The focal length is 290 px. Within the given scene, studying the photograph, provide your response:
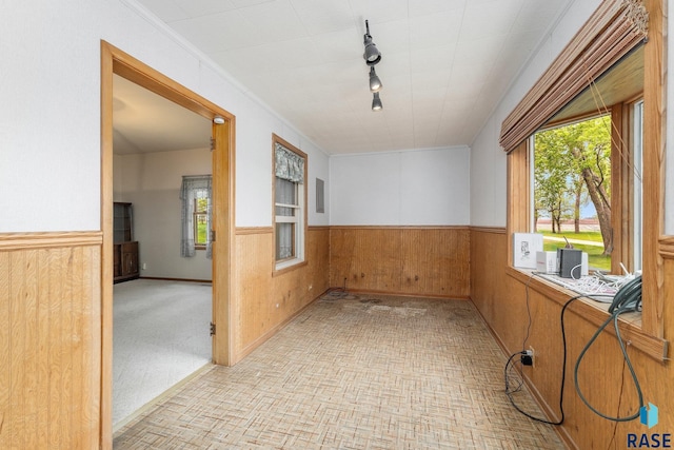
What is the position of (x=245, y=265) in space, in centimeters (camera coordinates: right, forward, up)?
(-85, 269, -37)

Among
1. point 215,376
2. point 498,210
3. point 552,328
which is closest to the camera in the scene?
point 552,328

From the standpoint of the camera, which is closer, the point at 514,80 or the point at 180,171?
the point at 514,80

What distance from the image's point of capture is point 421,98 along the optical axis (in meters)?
2.86

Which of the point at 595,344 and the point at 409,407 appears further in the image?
the point at 409,407

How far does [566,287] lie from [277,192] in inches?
113

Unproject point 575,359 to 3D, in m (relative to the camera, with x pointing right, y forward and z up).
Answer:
(1.25, 1.51, -0.71)

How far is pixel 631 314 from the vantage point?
1199 millimetres

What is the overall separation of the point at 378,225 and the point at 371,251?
0.48m

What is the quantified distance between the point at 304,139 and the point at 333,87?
162cm

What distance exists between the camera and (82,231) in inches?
55.0

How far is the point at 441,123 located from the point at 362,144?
1.35 metres

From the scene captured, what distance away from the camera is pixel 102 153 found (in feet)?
4.84

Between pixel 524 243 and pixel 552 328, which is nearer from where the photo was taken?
pixel 552 328

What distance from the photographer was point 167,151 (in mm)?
5988

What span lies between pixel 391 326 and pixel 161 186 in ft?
17.9

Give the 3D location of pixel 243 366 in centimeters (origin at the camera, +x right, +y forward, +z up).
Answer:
(-80, 246, -121)

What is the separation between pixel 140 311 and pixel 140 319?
1.40ft

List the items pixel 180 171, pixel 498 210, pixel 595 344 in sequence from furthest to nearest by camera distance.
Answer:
1. pixel 180 171
2. pixel 498 210
3. pixel 595 344

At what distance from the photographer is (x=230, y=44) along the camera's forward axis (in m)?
2.02

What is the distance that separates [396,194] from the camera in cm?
500

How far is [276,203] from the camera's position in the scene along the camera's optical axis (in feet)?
11.3

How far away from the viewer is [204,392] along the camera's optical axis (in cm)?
207
